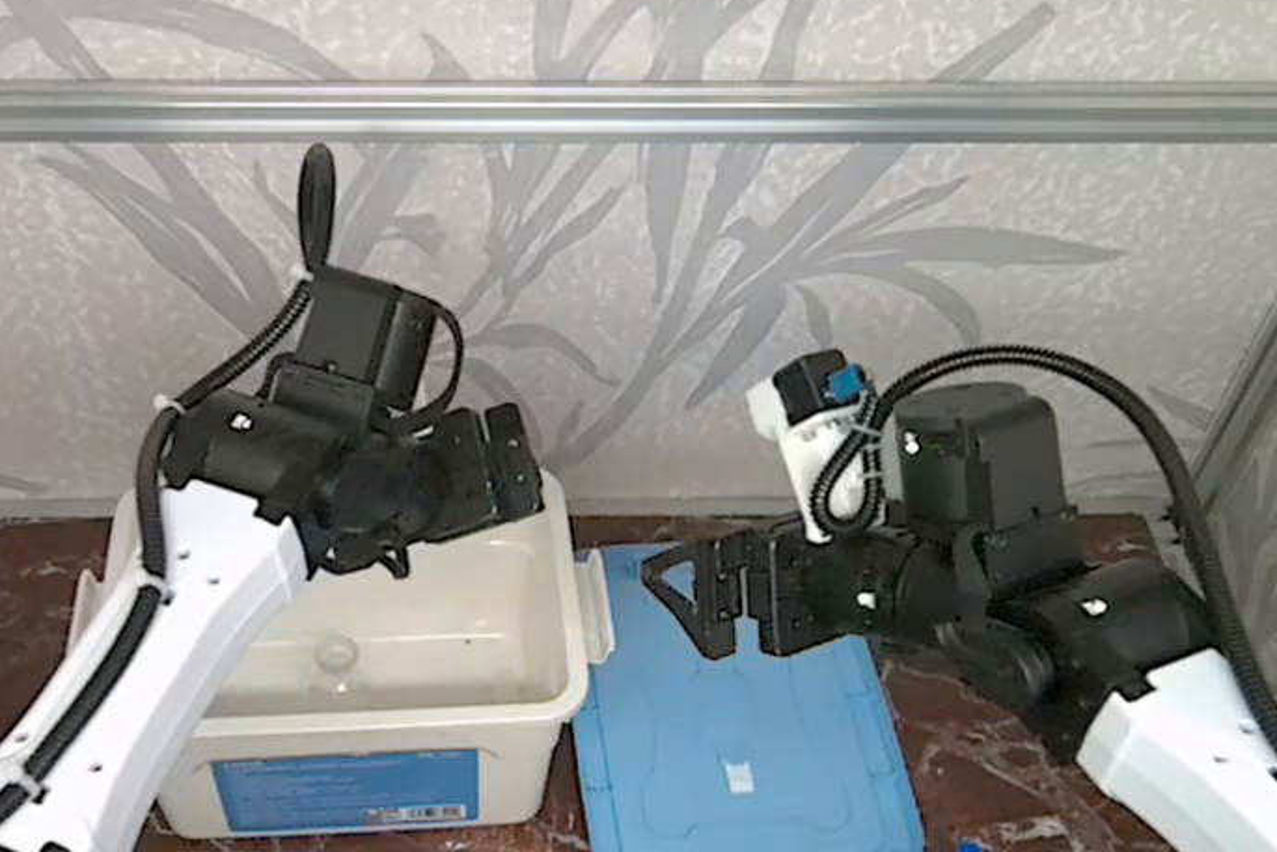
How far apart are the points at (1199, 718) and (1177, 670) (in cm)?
2.4
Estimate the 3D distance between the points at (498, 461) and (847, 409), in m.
0.198
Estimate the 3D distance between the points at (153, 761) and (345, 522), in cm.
14.7
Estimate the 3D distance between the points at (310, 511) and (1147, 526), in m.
0.929
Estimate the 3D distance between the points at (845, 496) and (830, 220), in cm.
45.2
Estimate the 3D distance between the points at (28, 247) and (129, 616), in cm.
62.9
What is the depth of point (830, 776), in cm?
105.4
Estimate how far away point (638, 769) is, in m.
1.058
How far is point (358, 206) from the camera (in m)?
1.048
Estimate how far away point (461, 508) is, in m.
0.769
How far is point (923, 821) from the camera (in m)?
1.020
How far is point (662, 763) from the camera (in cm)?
106.2
